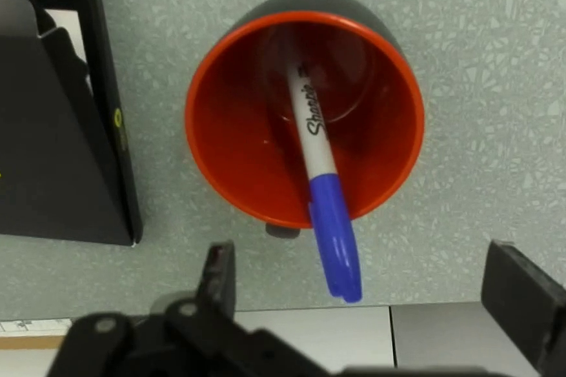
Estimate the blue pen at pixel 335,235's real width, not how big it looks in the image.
Approximately 1.3 cm.
